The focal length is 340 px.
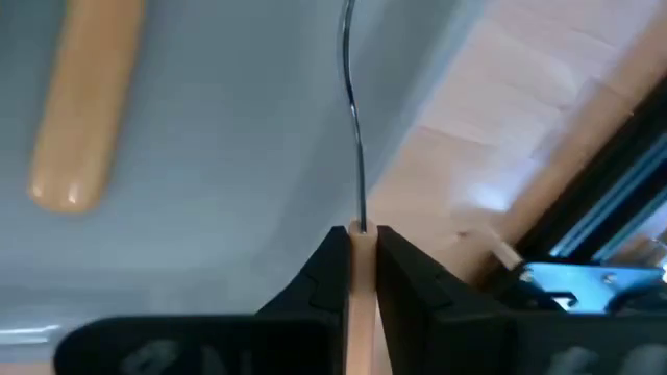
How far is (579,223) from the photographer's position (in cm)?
21.7

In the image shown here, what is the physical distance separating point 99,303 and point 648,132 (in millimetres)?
293

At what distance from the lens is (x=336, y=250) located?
0.084 meters

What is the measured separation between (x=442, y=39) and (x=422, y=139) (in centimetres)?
4.4

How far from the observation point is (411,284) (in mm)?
70

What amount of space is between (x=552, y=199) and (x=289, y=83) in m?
0.194

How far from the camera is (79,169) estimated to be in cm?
10.6

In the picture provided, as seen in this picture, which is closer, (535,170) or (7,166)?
(7,166)

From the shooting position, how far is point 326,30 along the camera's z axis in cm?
11.2

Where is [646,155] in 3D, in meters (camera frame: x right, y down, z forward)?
(0.181, -0.018, 0.191)

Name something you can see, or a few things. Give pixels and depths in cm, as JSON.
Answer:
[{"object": "fork", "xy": [362, 275], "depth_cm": 9.9}]

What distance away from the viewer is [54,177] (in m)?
0.105

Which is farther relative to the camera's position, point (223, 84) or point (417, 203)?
point (417, 203)

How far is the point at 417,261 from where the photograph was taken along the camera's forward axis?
7.8 cm

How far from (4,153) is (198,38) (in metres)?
0.071

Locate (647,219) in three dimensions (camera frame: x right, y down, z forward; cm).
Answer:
(21.0, 2.1, 22.0)

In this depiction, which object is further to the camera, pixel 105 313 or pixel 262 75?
pixel 105 313

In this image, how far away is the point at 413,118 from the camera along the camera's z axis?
0.142 meters
